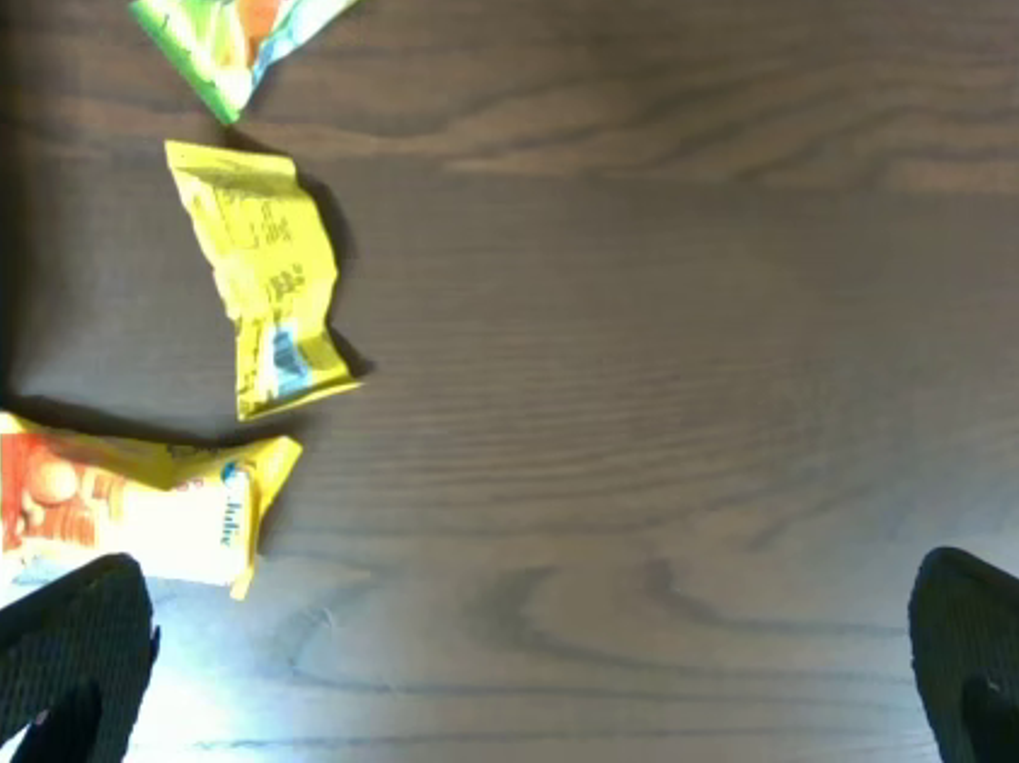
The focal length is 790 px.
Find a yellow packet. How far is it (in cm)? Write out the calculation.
Pixel: (248, 204)
Endpoints: (235, 153), (304, 401)
Size in the image = sqrt((304 - 235)**2 + (401 - 153)**2) = 257 px
True size ~ 10.5 cm
Depth = focal length * true size / size in the image = 790 * 10.5 / 257 = 32.3 cm
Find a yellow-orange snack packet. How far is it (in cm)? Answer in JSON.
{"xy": [81, 497], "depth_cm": 28.7}
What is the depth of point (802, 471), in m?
0.39
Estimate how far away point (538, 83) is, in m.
0.36
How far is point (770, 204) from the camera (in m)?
0.39
